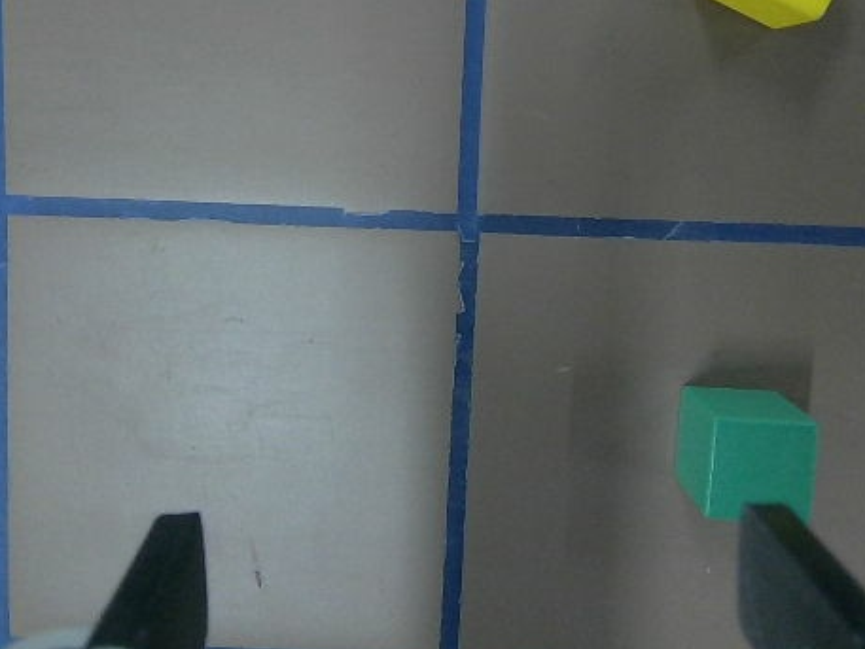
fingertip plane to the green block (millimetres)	236
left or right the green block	right
